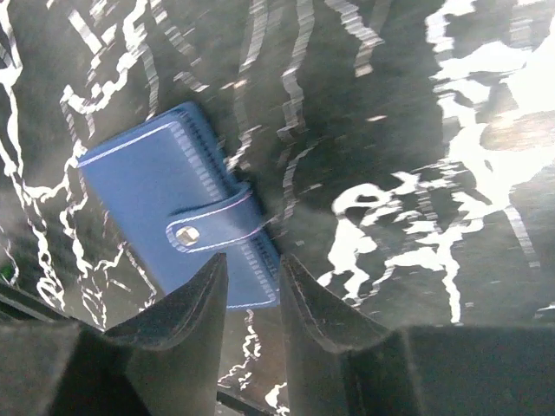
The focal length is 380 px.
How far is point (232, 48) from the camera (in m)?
0.142
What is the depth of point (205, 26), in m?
0.141
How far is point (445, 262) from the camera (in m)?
0.160
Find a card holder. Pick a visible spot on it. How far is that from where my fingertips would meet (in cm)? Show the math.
Where the fingertips would meet: at (251, 260), depth ≈ 14.9 cm
Card holder: at (186, 212), depth ≈ 17.2 cm
Ahead = object depth - fingertip depth = 17.2 - 14.9 = 2.3 cm
Right of the fingertips ≈ -3.0 cm
Down from the fingertips ≈ -1.9 cm
Total distance = √(ahead² + right² + down²) = √(2.3² + (-3.0)² + (-1.9)²) = 4.2 cm
